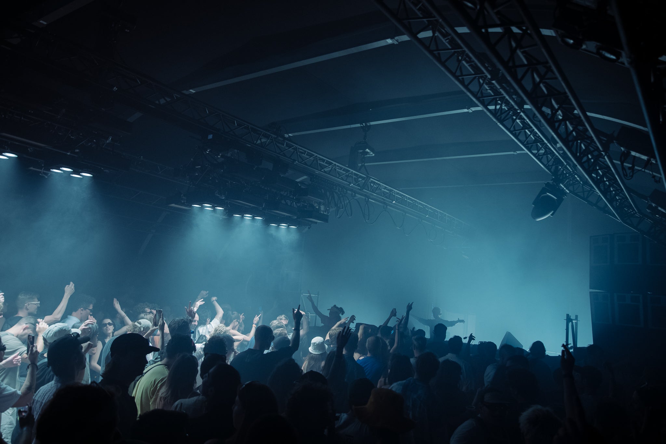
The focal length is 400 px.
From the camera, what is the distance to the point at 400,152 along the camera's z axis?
10945 mm

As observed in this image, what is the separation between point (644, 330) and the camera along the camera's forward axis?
7.47 meters

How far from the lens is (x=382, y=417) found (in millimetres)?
2178

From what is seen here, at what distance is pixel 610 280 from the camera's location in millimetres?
8219

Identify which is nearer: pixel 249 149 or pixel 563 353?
pixel 563 353

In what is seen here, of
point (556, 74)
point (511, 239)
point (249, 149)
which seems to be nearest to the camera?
point (556, 74)

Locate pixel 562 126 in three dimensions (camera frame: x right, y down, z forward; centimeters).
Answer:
(466, -193, 806)

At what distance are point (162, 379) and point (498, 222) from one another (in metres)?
13.3

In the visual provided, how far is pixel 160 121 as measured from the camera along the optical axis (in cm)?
916

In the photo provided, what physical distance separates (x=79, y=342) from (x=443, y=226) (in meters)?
12.0

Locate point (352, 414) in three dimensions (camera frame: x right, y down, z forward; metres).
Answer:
(0.12, 1.23, 2.53)

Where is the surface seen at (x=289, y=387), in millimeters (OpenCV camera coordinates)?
(-340, 1305, 3131)

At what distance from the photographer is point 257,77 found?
7.53 meters

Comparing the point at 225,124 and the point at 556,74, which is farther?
the point at 225,124

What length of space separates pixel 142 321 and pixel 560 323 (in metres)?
12.3

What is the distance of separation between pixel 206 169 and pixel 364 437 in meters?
6.47

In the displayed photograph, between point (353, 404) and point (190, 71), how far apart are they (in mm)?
6842

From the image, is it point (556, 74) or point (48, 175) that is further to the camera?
point (48, 175)

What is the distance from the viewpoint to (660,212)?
7.48 metres

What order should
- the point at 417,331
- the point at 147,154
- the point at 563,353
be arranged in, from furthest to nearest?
the point at 147,154 → the point at 417,331 → the point at 563,353

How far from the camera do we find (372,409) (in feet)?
7.32

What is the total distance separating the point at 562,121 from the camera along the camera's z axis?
17.9 feet

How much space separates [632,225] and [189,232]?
1226cm
